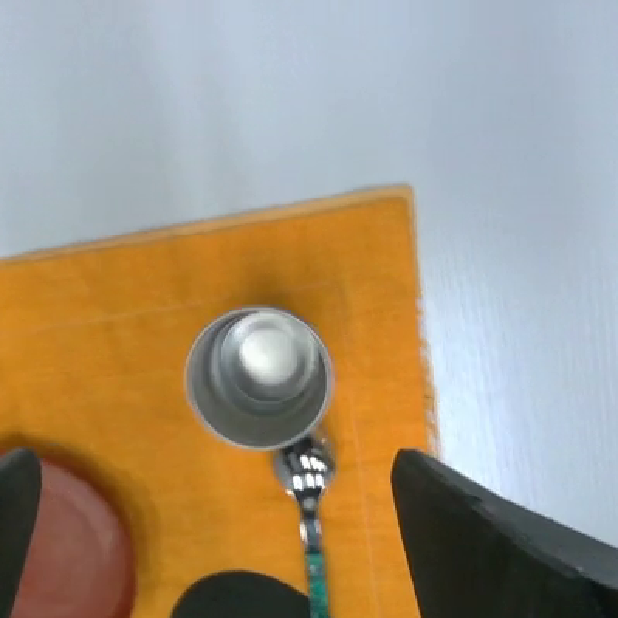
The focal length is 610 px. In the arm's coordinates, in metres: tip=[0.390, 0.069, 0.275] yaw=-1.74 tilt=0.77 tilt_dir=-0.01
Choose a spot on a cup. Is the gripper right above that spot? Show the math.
Cup: pixel (256, 378)
Spot straight below the gripper: (275, 365)
Error right in the picture ≈ -0.012 m
Error up in the picture ≈ -0.008 m
Picture right, in the arm's axes = (cos(yaw), sin(yaw)) = (cos(-1.74), sin(-1.74)) = (-0.168, -0.986)
Picture up, in the arm's axes = (-sin(yaw), cos(yaw)) = (0.986, -0.168)
Move = error right × picture right + error up × picture up = -0.012 × (-0.168, -0.986) + (-0.008) × (0.986, -0.168) = (-0.006, 0.013) m
Goal = tip + move = (0.390, 0.069) + (-0.006, 0.013) = (0.384, 0.082) m
Distance to move = √((-0.006)² + 0.013²) = 0.014 m
Lined up (within 0.02 m)? 0.014 < 0.02, so yes
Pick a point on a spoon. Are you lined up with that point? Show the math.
Spoon: pixel (315, 581)
Spot straight below the gripper: (275, 365)
Error right in the picture ≈ 0.029 m
Error up in the picture ≈ -0.149 m
Picture right, in the arm's axes = (cos(yaw), sin(yaw)) = (cos(-1.74), sin(-1.74)) = (-0.168, -0.986)
Picture up, in the arm's axes = (-sin(yaw), cos(yaw)) = (0.986, -0.168)
Move = error right × picture right + error up × picture up = 0.029 × (-0.168, -0.986) + (-0.149) × (0.986, -0.168) = (-0.152, -0.004) m
Goal = tip + move = (0.390, 0.069) + (-0.152, -0.004) = (0.238, 0.065) m
Distance to move = √((-0.152)² + (-0.004)²) = 0.152 m
Lined up (within 0.02 m)? 0.152 ≥ 0.02, so no
